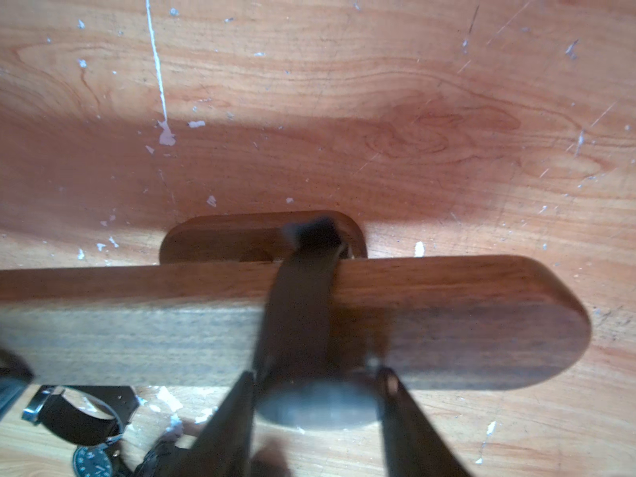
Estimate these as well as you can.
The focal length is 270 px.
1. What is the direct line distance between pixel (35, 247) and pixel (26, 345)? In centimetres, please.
12.8cm
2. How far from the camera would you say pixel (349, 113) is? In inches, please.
5.8in
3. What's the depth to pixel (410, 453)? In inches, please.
2.7in
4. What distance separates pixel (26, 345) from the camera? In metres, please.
0.107m
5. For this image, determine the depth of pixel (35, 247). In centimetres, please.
19.3cm
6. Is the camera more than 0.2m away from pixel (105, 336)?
nope
